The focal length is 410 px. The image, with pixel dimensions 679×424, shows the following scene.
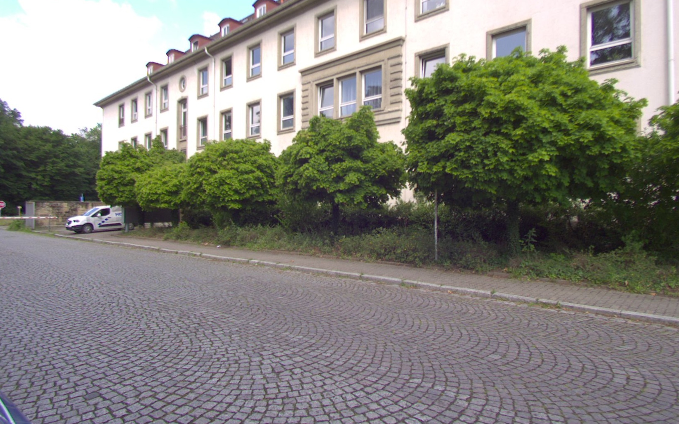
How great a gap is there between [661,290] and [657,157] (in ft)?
10.9

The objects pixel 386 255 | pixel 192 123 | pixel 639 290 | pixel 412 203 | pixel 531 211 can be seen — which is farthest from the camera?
pixel 192 123

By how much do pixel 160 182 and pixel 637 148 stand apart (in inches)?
763

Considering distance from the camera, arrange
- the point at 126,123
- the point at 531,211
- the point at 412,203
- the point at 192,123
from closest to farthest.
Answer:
the point at 531,211 → the point at 412,203 → the point at 192,123 → the point at 126,123

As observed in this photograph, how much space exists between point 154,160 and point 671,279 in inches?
966

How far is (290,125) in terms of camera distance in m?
22.0

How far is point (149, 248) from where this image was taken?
17.9 meters

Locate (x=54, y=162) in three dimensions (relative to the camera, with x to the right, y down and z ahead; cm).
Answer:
(-5118, -858, 7234)

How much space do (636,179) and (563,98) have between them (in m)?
2.98

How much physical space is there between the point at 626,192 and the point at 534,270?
10.1 feet

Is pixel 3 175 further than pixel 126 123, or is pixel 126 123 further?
pixel 3 175

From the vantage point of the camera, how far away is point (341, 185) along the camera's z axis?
12.3m

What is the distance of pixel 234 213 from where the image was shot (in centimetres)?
1765

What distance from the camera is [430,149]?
30.2ft

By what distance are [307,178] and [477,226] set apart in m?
5.79

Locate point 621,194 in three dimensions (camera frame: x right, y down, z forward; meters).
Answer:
(6.52, -0.40, 9.69)

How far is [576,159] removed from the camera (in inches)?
349

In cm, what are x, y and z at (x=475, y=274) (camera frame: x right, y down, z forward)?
(312, 140, 959)

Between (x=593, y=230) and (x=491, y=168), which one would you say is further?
(x=593, y=230)

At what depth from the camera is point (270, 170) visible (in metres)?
17.1

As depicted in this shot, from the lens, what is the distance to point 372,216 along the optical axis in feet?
54.3

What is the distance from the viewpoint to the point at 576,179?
29.1 ft

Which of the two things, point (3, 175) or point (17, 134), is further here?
point (17, 134)
